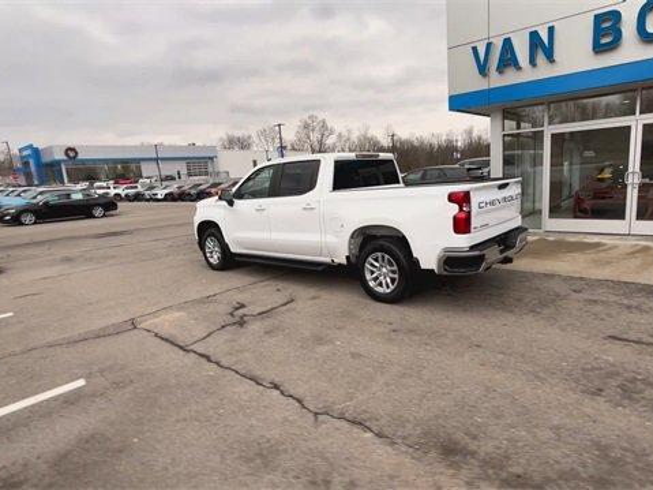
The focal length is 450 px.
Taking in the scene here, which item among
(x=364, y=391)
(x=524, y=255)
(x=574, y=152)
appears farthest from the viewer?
(x=574, y=152)

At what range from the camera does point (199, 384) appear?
4110 mm

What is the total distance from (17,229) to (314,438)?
2087cm

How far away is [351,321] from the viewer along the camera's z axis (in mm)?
5379

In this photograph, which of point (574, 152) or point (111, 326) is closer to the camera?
point (111, 326)

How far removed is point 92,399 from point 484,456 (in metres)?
3.26

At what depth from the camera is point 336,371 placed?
4126 millimetres

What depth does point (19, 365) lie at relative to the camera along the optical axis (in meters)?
4.92

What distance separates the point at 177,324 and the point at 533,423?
4.31 metres

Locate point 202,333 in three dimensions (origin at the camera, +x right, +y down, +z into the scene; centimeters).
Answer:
(-145, 104, 538)

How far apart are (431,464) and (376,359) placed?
1557mm

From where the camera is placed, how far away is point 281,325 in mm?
5443

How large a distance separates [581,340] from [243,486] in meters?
3.47

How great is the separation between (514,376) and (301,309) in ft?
9.80

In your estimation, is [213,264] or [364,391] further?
[213,264]

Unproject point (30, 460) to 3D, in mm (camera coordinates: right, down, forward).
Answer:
(-2020, 1479, 3225)

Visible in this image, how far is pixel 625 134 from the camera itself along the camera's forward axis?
8663 millimetres

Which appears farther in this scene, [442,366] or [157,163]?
[157,163]

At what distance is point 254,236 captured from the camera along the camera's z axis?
759 centimetres

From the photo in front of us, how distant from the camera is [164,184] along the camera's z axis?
43251 millimetres

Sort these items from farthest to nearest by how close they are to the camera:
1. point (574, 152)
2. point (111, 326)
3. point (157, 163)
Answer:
point (157, 163) > point (574, 152) > point (111, 326)

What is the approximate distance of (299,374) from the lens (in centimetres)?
413

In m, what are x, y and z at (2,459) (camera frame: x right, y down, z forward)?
(-2.25, 1.49, 3.28)
